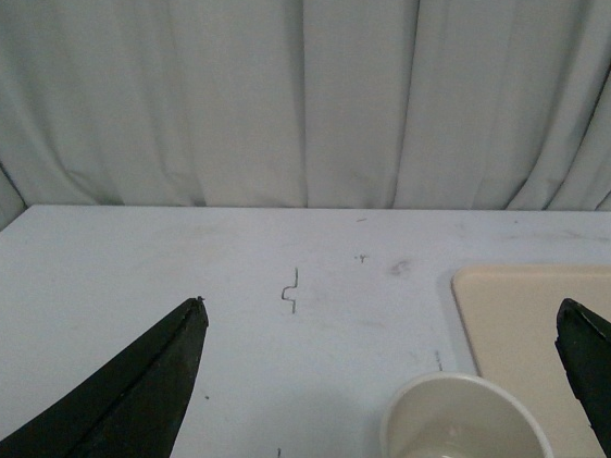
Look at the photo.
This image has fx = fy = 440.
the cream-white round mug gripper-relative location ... Right 7.0 cm, down 21.0 cm, forward 11.0 cm.
